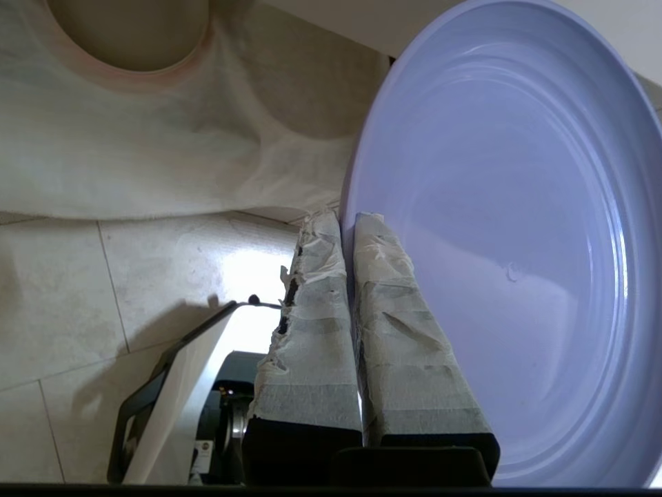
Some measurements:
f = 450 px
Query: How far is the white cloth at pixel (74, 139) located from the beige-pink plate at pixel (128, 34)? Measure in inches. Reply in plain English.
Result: Looks like 6.0 inches.
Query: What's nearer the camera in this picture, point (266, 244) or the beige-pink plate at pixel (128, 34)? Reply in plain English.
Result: Going with the beige-pink plate at pixel (128, 34).
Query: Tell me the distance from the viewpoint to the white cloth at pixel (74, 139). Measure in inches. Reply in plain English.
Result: About 22.5 inches from the camera.
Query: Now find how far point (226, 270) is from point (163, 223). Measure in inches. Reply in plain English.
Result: Around 7.1 inches.
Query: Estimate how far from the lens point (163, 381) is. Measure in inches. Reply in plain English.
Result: Around 30.3 inches.
